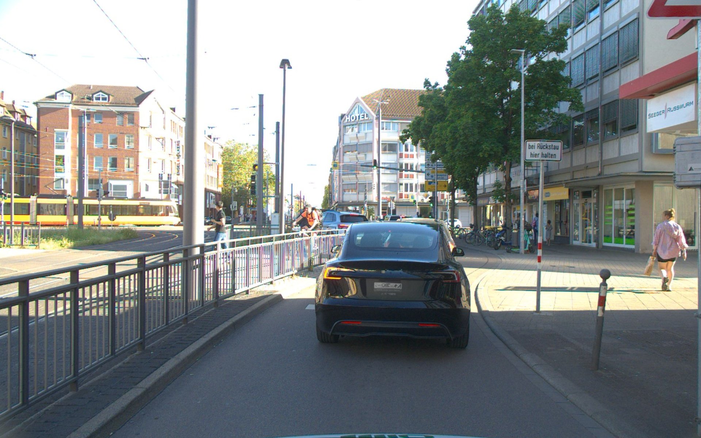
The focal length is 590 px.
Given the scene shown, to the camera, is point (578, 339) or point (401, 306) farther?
point (578, 339)

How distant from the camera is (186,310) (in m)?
7.42

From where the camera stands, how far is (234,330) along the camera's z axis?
25.0 ft

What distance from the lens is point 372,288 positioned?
606cm

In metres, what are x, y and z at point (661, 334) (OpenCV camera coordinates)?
(3.97, 1.48, 7.67)

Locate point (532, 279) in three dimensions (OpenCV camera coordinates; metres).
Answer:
(4.35, 1.50, 14.58)

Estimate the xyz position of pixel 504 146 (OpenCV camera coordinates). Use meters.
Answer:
(7.45, -3.32, 29.63)

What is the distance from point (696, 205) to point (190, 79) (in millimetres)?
23814

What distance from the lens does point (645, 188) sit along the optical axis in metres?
25.6

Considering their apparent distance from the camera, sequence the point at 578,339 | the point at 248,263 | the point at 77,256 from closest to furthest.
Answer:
1. the point at 578,339
2. the point at 248,263
3. the point at 77,256

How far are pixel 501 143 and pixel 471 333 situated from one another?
74.3 feet

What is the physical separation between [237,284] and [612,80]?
23681mm

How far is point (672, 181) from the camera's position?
2578 cm

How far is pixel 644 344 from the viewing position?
7.05 m

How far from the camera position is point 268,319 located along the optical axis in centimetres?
860

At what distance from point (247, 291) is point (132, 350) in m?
4.64

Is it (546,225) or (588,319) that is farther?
(546,225)

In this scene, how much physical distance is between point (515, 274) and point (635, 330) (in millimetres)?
7902

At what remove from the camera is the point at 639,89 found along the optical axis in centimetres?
911

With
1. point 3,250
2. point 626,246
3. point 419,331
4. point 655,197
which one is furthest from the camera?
point 655,197

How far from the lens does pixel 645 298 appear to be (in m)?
11.2

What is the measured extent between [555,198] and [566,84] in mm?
6204

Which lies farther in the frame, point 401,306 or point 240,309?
point 240,309
